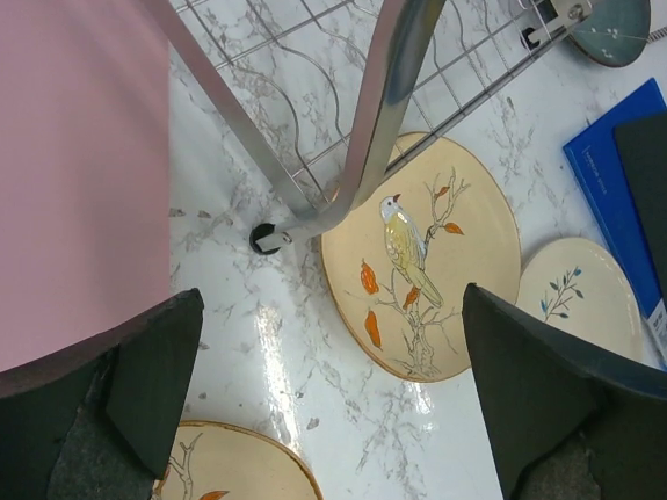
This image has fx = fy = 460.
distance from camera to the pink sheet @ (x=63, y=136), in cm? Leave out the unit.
27.9
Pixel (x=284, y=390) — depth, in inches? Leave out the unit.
13.2
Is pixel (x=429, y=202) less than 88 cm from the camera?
Yep.
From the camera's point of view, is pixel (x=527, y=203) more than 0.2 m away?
Yep.
